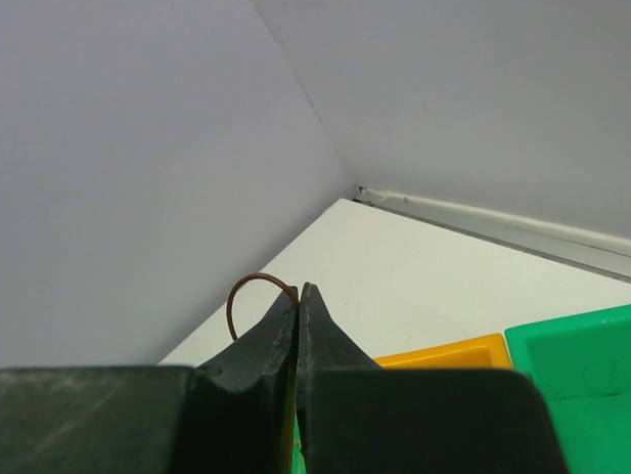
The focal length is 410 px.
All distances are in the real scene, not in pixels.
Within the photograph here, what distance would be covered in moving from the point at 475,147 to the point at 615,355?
0.234 m

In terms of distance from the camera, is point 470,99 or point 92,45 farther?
point 92,45

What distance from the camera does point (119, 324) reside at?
53.4cm

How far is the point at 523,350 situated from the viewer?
22.4cm

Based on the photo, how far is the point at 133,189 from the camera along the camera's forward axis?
0.504 metres

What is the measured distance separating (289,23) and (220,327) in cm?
39.1

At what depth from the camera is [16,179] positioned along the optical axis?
441 millimetres

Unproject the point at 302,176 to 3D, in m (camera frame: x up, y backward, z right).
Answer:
(0.092, -0.618, -0.020)

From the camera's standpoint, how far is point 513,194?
40.4cm

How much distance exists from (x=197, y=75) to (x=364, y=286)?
0.333 metres

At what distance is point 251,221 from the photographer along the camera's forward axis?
0.594m

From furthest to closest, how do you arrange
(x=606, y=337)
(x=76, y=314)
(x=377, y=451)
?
(x=76, y=314) → (x=606, y=337) → (x=377, y=451)

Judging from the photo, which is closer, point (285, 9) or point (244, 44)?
point (285, 9)

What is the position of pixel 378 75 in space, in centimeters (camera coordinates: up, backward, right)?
(17.2, -43.2, 6.8)

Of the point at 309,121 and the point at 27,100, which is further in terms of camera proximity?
the point at 309,121

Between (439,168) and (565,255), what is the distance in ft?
0.549

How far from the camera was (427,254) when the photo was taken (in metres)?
0.440

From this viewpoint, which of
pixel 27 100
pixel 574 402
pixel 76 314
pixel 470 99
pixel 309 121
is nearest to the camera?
pixel 574 402

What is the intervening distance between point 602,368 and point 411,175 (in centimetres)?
33.0

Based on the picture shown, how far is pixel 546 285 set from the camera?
33.8 cm

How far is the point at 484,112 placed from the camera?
14.20 inches

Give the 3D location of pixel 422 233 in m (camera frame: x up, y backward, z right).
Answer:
(0.003, -0.471, 0.125)

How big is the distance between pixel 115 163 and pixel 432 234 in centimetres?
38.6
